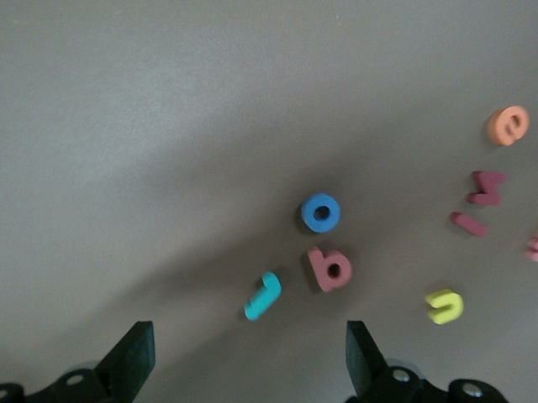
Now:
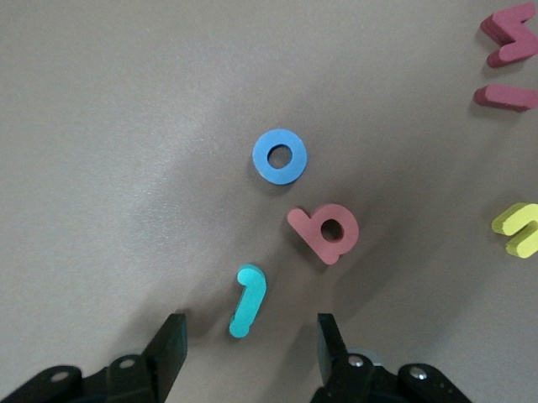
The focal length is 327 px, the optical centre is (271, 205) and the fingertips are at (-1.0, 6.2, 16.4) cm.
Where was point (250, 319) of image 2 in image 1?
[261, 310]
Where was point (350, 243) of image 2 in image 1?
[341, 282]
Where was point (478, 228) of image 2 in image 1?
[418, 296]
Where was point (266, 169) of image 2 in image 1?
[309, 218]
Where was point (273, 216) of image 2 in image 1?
[300, 247]
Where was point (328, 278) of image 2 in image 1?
[318, 298]
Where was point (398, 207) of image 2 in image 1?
[378, 269]
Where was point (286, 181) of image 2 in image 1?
[319, 231]
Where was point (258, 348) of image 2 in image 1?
[257, 329]
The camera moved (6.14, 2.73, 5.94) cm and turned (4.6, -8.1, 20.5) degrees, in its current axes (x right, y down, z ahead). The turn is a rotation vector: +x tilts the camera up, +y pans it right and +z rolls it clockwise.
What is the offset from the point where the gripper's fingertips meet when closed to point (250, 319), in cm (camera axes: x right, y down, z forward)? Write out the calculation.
Match in image 1: (261, 310)
Lens distortion: small
Without the rotation = (261, 310) rotated by (-4.6, 8.1, -20.5) degrees = (351, 329)
Parallax in x = 351 - 250 = 101 px
Pixels from centre = 351 - 271 = 80 px
Depth = (focal length × move right - pixels from centre × move ahead) / parallax = (327 × 6.14 - 80 × 5.94) / 101 = (2007.78 - 475.2) / 101 = 1532.58 / 101 = 15.2 cm
Right of the camera = (x - centre x) × depth / focal length = (250 - 271) × 15.2 / 327 = -1.0 cm
Down from the camera = (y - centre y) × depth / focal length = (319 - 205) × 15.2 / 327 = 5.3 cm
Offset = (right, down, depth) - fingertips = (-1.0, 5.3, 15.2) - (-1.0, 6.2, 16.4) = (0.0, -0.9, -1.2) cm
Between the fingers? yes
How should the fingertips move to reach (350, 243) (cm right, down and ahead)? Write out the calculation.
Match in image 1: (341, 282)
Lens distortion: small
Without the rotation = (341, 282) rotated by (-4.6, 8.1, -20.5) degrees = (422, 274)
Parallax in x = 422 - 350 = 72 px
Pixels from centre = 422 - 271 = 151 px
Depth = (focal length × move right - pixels from centre × move ahead) / parallax = (327 × 6.14 - 151 × 5.94) / 72 = (2007.78 - 896.94) / 72 = 1110.84 / 72 = 15.4 cm
Right of the camera = (x - centre x) × depth / focal length = (350 - 271) × 15.4 / 327 = 3.7 cm
Down from the camera = (y - centre y) × depth / focal length = (243 - 205) × 15.4 / 327 = 1.8 cm
Offset = (right, down, depth) - fingertips = (3.7, 1.8, 15.4) - (-1.0, 6.2, 16.4) = (4.7, -4.4, -1.0) cm
Between the fingers? no
